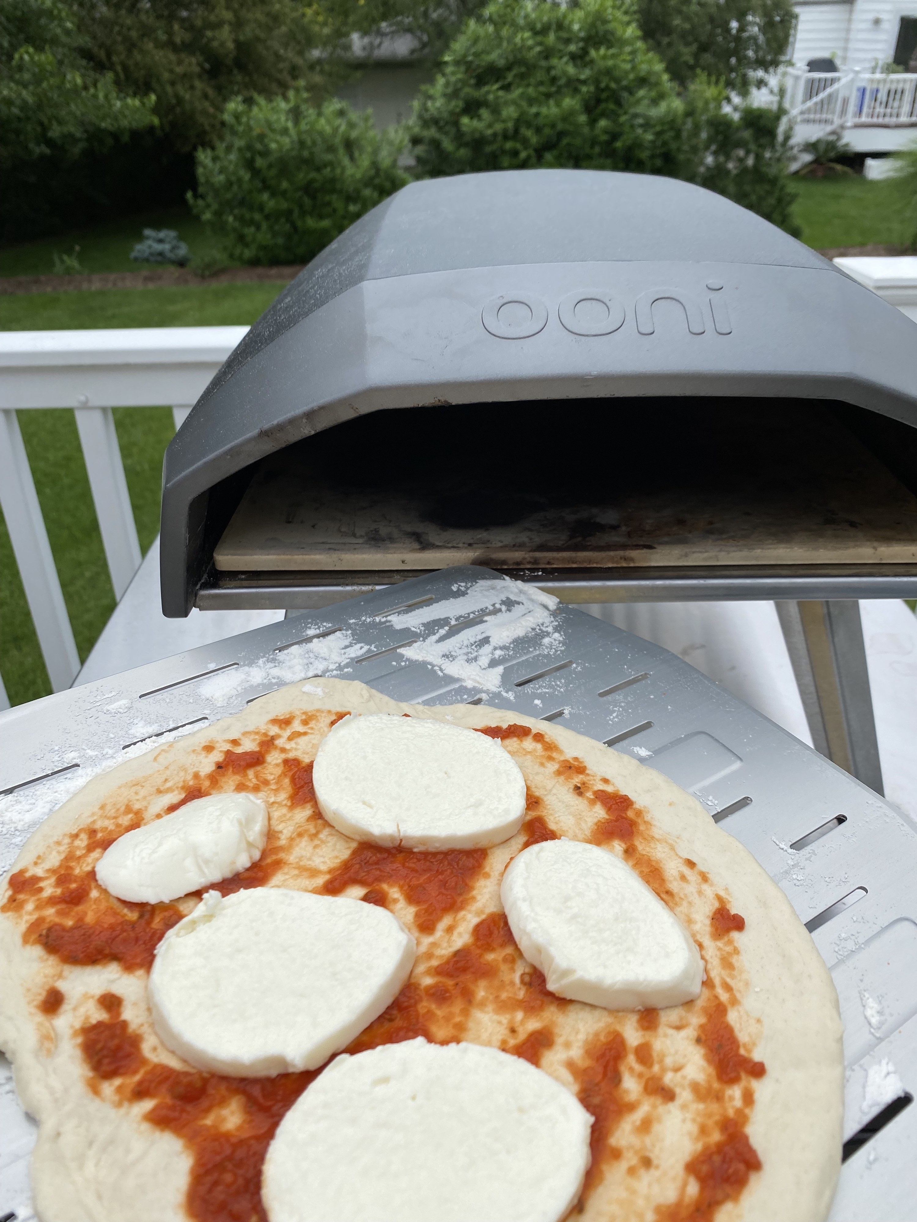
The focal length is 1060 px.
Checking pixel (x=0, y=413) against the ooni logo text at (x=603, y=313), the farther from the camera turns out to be pixel (x=0, y=413).
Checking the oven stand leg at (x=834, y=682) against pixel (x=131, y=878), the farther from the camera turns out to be the oven stand leg at (x=834, y=682).
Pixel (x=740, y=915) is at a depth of 43.2 cm.
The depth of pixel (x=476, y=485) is 69.4 cm.
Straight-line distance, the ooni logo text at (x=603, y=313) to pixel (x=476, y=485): 18.8 cm.
